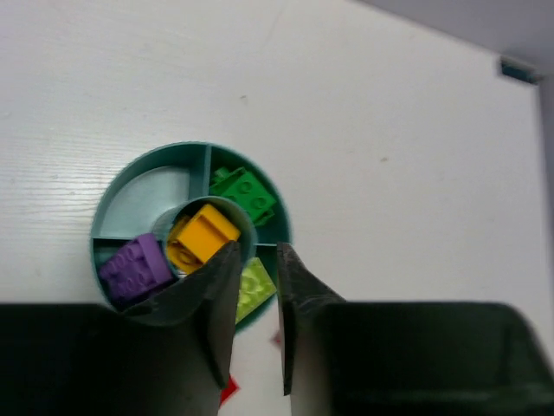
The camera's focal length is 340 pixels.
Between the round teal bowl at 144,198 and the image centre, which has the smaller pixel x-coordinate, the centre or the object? the object
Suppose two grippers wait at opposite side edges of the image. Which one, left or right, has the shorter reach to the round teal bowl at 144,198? left
